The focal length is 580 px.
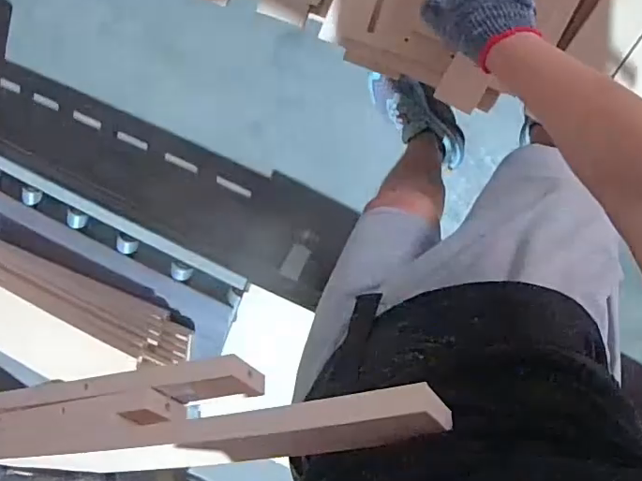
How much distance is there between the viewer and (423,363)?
0.438 m

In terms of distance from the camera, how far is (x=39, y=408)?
1.501 feet

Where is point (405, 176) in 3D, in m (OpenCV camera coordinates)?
(0.161, -0.125, 1.102)

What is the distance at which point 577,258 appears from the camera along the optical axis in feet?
1.664

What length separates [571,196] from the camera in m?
0.572

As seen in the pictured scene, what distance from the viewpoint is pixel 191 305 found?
1.413 meters

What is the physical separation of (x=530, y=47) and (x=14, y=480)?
24.20 inches

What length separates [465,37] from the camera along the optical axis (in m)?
0.541

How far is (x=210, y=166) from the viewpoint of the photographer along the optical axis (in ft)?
5.129

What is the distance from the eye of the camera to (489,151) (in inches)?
55.73

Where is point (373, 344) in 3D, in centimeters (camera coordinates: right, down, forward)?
(4.5, 8.9, 48.9)

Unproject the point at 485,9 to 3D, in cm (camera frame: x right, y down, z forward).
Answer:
(15.0, -23.1, 51.5)

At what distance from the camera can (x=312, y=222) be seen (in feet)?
5.107
